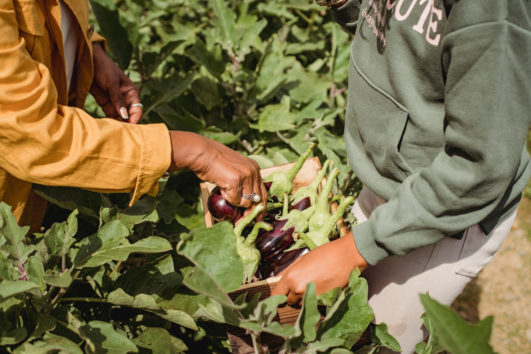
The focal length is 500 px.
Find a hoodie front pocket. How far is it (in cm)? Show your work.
Pixel: (378, 125)
Edges: (351, 55), (400, 182)
Size in the image = √((400 - 351)² + (182 - 55)²) = 136 px
Physical size ≈ 21.2 cm
Depth = focal length · physical size / size in the image = 500 · 21.2 / 136 = 77.9 cm
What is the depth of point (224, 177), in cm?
79.3
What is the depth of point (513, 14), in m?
0.554
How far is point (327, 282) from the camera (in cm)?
70.7
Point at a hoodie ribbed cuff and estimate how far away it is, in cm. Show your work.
Pixel: (369, 244)
Edges: (357, 224), (379, 261)
Size in the image = √((379 - 357)² + (261 - 224)²) = 43 px
Physical size ≈ 6.1 cm
Depth = focal length · physical size / size in the image = 500 · 6.1 / 43 = 70.9 cm
